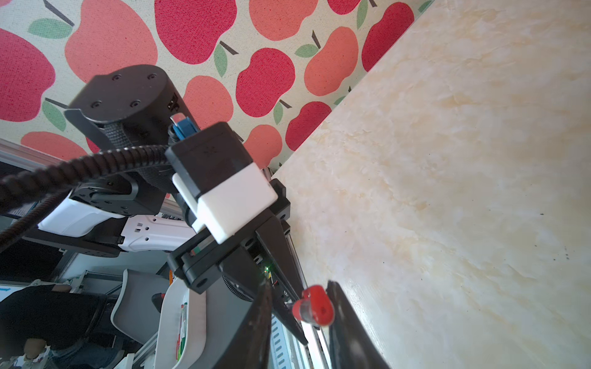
If you stretched a string from the point at (388, 21) straight to the point at (154, 107), how long would it be in centimetres? A rough figure will do.
69
Give me the depth of the point at (393, 253). (in centimetres) A rough figure will do.
36
Compute the depth of the point at (80, 122) in camera coordinates. (in centimetres) A rough figure will do.
14
Can you tell how far the point at (154, 107) is from the camera in centimetres? A rough figure will do.
14
